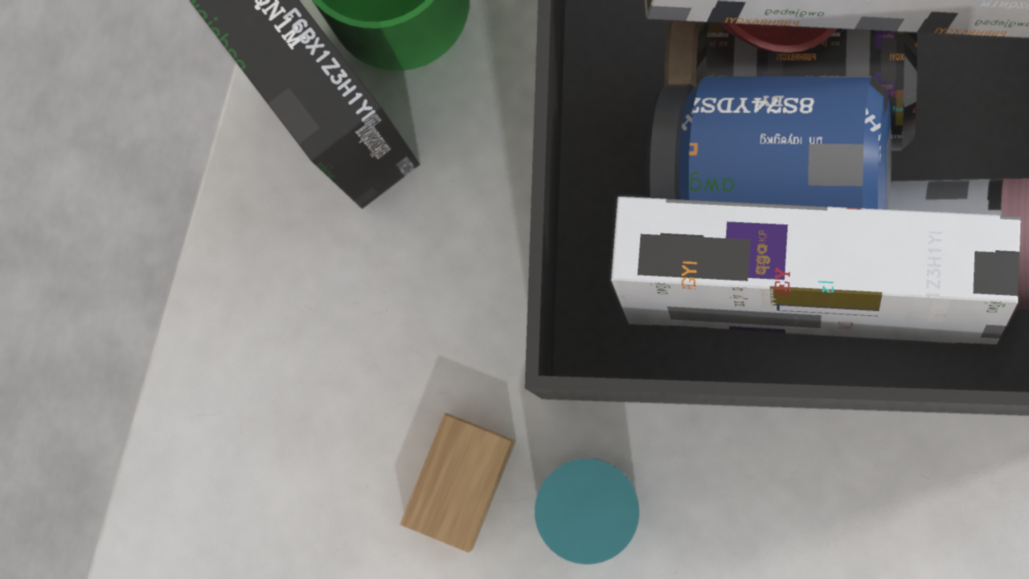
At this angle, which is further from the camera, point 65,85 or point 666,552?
point 65,85

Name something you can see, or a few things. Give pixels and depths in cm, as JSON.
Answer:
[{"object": "box", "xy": [817, 269], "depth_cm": 79.2}]

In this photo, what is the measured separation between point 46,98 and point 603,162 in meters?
1.051

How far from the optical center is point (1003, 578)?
1026mm

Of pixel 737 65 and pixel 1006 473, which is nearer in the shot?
pixel 737 65

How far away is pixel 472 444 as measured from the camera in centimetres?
101.2

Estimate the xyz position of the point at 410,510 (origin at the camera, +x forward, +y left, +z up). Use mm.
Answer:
(1011, 53, -113)

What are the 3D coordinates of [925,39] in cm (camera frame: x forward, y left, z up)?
(104.6, -21.7, 13.2)

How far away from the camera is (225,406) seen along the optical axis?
3.450 feet

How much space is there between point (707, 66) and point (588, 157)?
0.129m

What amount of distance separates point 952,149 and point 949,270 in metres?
0.271

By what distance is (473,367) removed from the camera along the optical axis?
1.047 metres

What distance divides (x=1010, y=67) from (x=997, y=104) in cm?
2.1

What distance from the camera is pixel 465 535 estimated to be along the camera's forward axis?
100.8 centimetres

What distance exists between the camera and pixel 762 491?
1.035 metres

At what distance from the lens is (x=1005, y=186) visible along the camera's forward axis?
965mm

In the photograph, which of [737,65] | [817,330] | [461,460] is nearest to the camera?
[817,330]

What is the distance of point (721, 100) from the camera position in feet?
2.878
